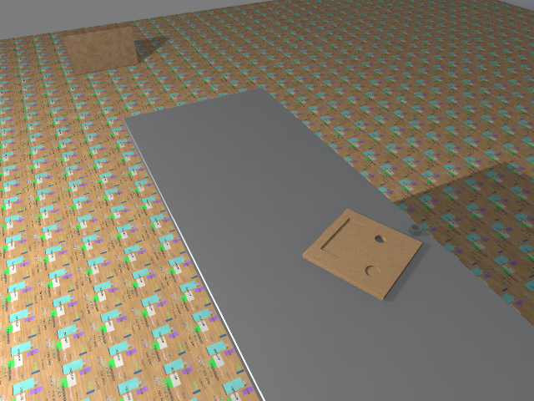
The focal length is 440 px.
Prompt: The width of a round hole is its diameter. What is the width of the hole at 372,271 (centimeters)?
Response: 3.1

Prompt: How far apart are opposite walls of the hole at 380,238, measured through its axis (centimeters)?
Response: 2.4

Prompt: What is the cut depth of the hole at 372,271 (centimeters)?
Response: 0.3

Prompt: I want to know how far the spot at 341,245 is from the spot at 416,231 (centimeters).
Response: 17.7

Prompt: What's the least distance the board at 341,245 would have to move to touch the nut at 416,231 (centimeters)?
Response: 1.7

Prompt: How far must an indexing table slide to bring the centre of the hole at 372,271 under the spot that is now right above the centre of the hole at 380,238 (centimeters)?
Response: 10.1

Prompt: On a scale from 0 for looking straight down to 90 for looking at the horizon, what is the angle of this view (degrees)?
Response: 51

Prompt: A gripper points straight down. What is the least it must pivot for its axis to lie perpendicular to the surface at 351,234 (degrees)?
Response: 1

